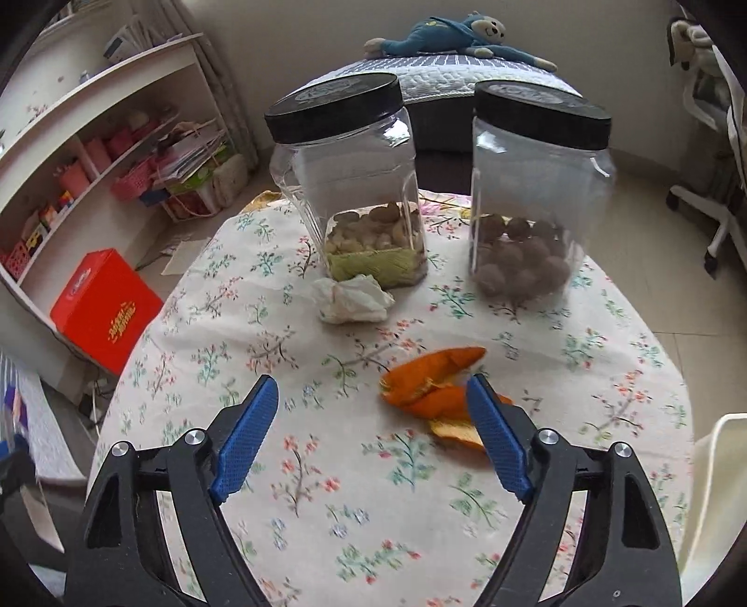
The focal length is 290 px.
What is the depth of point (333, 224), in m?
0.205
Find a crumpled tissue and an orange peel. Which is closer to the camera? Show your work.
Crumpled tissue: at (353, 299), depth: about 21.1 cm
Orange peel: at (432, 388), depth: about 17.8 cm
Compare the depths: 17.8 < 21.1
Closer: orange peel
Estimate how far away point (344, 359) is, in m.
0.217
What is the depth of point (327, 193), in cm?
17.9
